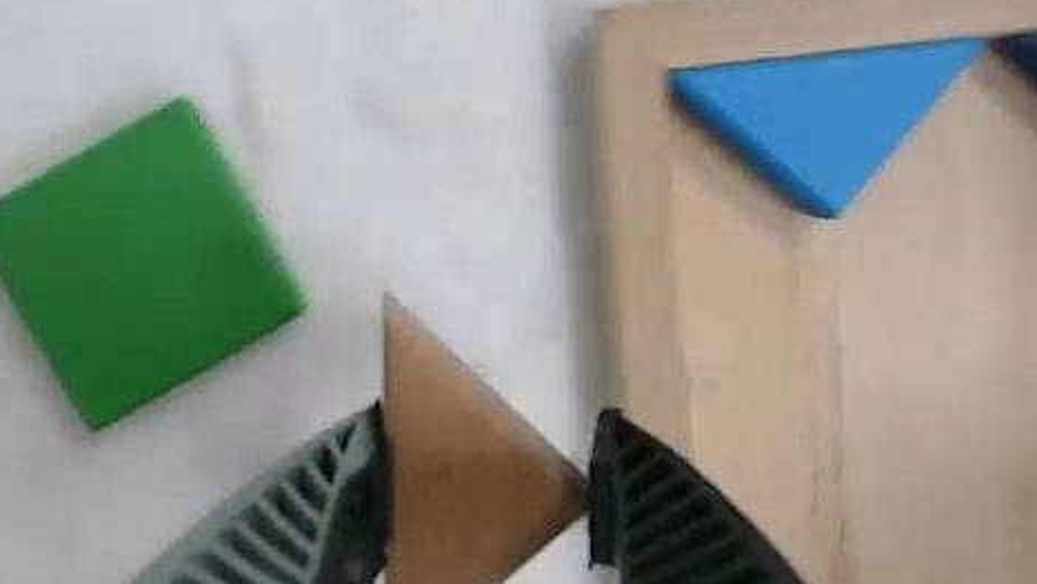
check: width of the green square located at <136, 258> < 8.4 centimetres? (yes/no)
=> Yes.
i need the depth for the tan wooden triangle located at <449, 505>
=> 11.2 centimetres.
